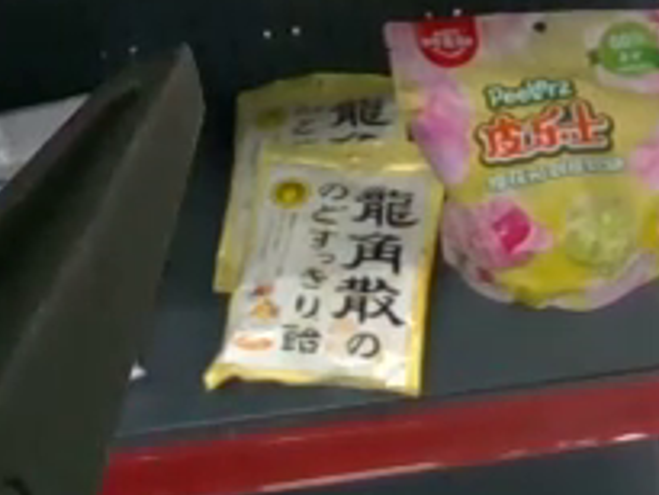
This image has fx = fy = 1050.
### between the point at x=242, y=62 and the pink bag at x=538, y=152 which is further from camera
the point at x=242, y=62

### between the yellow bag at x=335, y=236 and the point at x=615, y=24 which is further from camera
the yellow bag at x=335, y=236

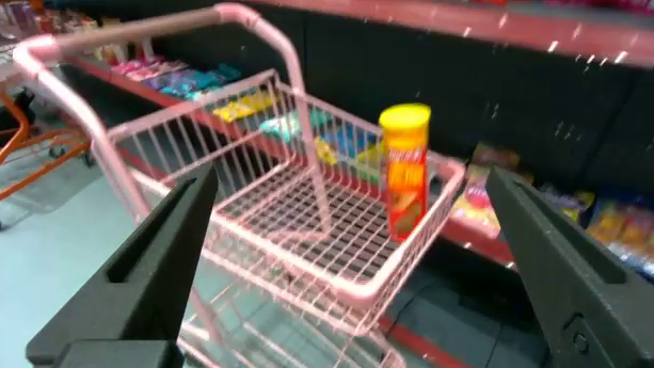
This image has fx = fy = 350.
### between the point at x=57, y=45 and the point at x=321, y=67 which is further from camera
the point at x=321, y=67

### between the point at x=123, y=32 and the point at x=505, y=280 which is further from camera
the point at x=505, y=280

